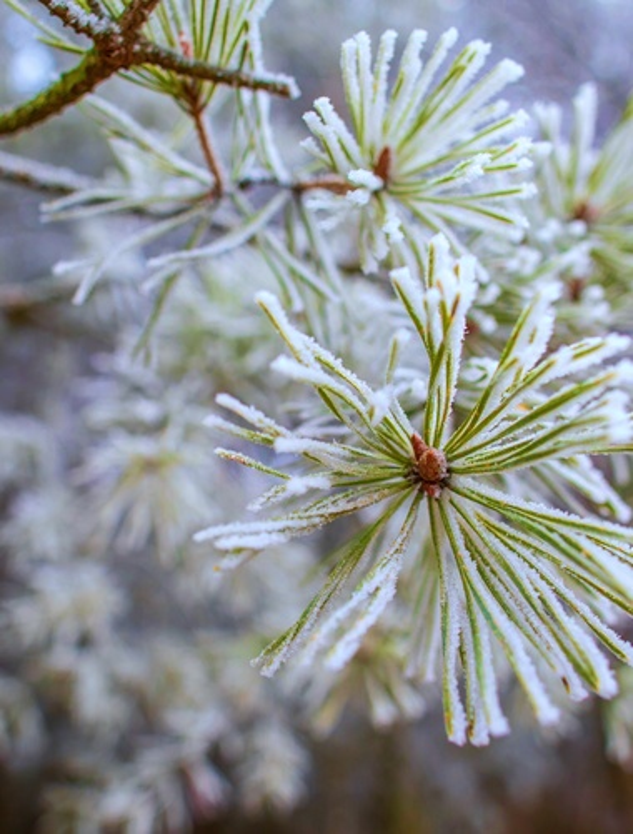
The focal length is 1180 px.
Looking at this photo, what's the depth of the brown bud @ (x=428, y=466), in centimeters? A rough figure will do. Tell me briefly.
Around 21 cm.
